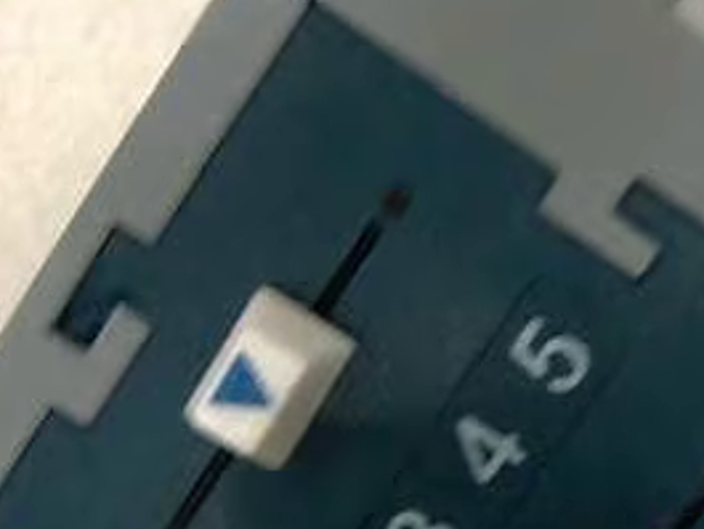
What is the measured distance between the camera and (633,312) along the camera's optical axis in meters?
0.147

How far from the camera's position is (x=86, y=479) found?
15.7 cm

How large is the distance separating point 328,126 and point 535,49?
2.8 cm

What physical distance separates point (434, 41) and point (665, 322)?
4.6 centimetres

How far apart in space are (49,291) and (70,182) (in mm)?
94

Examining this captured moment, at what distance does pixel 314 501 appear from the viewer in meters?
0.153

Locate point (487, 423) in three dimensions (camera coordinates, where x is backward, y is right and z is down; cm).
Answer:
(-15.0, 1.8, 2.1)

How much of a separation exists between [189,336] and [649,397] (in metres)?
0.060

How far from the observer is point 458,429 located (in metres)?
0.150

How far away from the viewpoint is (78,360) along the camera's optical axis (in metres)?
0.157

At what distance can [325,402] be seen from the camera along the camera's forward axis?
0.153 meters

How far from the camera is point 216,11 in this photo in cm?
15.3

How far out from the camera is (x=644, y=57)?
14.6 centimetres

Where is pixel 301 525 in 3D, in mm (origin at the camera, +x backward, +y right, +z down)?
(-154, -6, 35)

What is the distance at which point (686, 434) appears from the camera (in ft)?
0.479

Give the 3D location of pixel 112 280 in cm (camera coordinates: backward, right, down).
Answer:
(-15.6, -2.9, 0.3)
